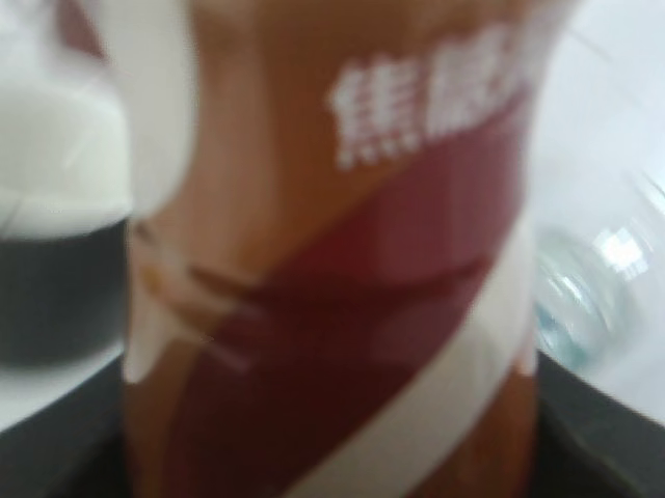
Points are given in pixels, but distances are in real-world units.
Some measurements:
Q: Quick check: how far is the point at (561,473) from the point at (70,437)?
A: approx. 63 millimetres
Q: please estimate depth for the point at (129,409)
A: approx. 75 millimetres
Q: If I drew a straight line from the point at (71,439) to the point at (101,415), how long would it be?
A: approx. 6 millimetres
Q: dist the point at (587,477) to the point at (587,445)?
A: approx. 8 millimetres
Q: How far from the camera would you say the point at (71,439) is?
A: approx. 67 millimetres
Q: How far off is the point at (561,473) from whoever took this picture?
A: approx. 62 millimetres
